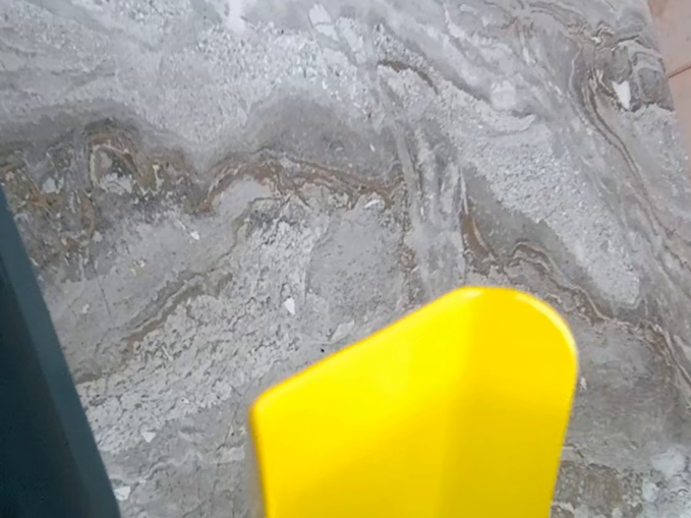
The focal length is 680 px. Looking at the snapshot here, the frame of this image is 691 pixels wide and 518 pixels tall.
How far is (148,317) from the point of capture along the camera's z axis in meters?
0.224

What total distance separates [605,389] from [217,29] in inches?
10.81

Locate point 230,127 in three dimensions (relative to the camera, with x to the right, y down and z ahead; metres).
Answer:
(-0.046, -0.045, 0.265)

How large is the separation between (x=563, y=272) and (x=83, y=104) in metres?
0.269

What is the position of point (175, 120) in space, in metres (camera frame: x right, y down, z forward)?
(-0.063, -0.046, 0.249)

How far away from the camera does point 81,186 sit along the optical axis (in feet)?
0.719

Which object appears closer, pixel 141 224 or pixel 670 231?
pixel 141 224

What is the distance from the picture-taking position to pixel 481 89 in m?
0.377

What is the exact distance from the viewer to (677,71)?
57.4cm

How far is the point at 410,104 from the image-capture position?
337 millimetres

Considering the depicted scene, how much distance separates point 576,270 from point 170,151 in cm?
24.9

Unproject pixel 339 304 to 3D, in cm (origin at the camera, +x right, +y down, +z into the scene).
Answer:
(-0.5, 1.9, 28.2)

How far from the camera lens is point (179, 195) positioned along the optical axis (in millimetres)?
243

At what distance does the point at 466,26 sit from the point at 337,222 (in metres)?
0.146

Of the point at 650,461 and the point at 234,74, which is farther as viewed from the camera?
the point at 650,461

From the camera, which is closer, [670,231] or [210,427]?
[210,427]

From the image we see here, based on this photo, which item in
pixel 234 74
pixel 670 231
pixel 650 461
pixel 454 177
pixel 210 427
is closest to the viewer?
pixel 210 427

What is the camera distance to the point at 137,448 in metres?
0.211

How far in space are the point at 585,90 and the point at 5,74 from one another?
1.129ft

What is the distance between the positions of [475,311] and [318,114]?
19.2cm

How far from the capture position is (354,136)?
308 mm

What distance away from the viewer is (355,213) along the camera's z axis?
29.8 cm

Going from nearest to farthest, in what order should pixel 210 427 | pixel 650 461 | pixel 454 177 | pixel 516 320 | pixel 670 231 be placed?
pixel 516 320, pixel 210 427, pixel 454 177, pixel 650 461, pixel 670 231
